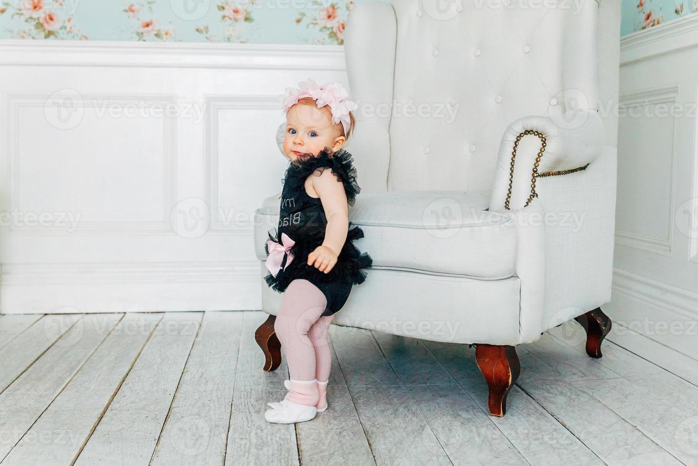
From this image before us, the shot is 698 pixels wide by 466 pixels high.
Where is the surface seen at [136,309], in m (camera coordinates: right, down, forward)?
(-0.75, 0.27, 2.13)

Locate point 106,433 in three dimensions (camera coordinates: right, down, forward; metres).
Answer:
(-0.44, 0.36, 1.09)

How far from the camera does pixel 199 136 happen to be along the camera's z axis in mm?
2135

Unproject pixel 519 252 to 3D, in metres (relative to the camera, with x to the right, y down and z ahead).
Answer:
(0.33, 0.04, 1.16)

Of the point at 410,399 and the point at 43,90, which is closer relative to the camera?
the point at 410,399

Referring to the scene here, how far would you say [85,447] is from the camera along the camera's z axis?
1.03m

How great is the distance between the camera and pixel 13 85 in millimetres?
2062

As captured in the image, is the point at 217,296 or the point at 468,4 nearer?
the point at 468,4

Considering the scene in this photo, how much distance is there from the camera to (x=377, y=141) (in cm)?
177

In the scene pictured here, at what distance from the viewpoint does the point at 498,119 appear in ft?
5.54

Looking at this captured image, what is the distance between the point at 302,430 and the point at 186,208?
48.2 inches

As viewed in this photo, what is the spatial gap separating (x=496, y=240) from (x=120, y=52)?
5.13 ft

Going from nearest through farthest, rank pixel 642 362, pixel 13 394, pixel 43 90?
pixel 13 394 → pixel 642 362 → pixel 43 90

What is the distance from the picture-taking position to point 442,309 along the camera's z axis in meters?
1.18

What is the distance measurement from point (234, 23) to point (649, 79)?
4.52 feet

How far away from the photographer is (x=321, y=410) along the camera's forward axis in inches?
47.8

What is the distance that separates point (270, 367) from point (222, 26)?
4.18 ft

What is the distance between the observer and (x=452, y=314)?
117 cm

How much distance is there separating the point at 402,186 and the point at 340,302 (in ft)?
2.18

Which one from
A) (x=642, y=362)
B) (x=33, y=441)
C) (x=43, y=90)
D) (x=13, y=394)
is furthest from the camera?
(x=43, y=90)

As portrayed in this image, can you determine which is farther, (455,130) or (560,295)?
(455,130)

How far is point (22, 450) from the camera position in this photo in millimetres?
1011

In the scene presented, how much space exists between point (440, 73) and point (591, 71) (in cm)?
47
